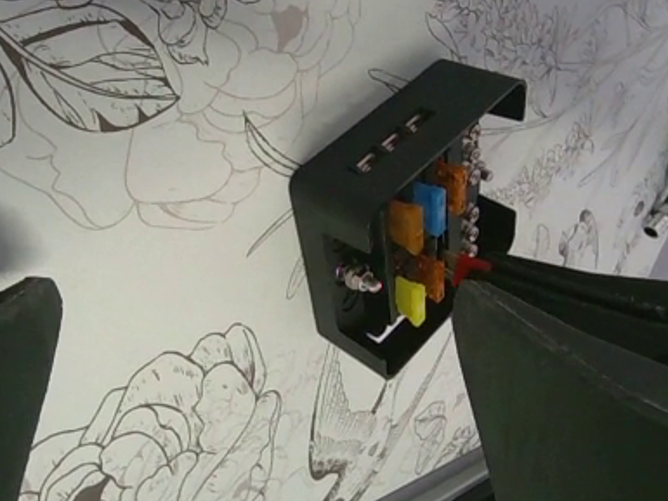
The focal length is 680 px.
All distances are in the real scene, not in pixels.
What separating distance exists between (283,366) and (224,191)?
0.091 meters

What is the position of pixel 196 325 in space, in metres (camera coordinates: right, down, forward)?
(-0.043, 0.023, 0.211)

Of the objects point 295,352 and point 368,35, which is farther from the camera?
point 295,352

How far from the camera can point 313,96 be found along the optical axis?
0.207 metres

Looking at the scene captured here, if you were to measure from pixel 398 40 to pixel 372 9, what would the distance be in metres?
0.021

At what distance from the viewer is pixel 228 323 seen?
222mm

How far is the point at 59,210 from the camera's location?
0.504 ft

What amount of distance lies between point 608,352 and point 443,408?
32.8 centimetres

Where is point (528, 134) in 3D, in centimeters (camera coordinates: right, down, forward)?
(9.6, -5.8, 34.7)

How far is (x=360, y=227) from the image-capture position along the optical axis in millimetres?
201

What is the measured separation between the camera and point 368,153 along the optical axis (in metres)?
0.217

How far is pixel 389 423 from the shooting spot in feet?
1.204

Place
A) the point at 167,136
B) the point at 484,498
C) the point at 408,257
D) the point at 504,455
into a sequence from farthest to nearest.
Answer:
the point at 484,498
the point at 408,257
the point at 167,136
the point at 504,455

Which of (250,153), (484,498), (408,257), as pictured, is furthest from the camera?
(484,498)

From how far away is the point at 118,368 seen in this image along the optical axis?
0.629ft

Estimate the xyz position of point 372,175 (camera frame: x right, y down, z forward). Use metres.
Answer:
(0.011, -0.023, 0.208)

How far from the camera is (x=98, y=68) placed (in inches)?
5.73

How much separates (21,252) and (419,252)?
0.128 m

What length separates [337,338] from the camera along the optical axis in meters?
0.258

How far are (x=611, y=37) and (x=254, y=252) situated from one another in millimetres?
268

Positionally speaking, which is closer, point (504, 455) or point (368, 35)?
point (504, 455)

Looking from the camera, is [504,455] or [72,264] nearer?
[504,455]
